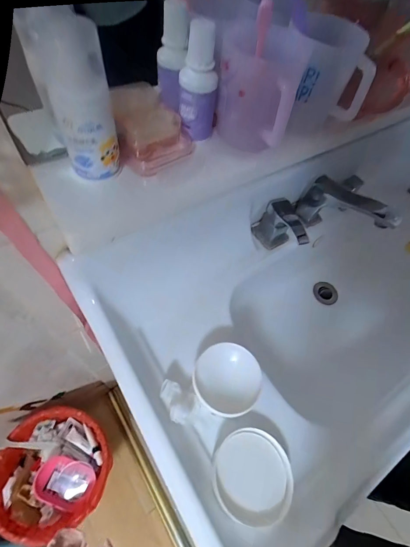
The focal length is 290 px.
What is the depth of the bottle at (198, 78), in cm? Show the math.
Edges: (198, 17), (198, 141)
True size ≈ 11.9 cm
Size in the image = 141 − 17 = 124 px
Depth = focal length × true size / size in the image = 290 × 11.9 / 124 = 27.8 cm
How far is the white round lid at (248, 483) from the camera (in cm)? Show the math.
Edges: (252, 427), (252, 527)
True size ≈ 13.1 cm
Size in the image = 527 − 427 = 100 px
Depth = focal length × true size / size in the image = 290 × 13.1 / 100 = 38.0 cm
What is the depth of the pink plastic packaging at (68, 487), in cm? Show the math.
Edges: (35, 474), (89, 496)
True size ≈ 16.0 cm
Size in the image = √((89 − 35)² + (496 − 474)²) = 58 px
Depth = focal length × true size / size in the image = 290 × 16.0 / 58 = 80.0 cm
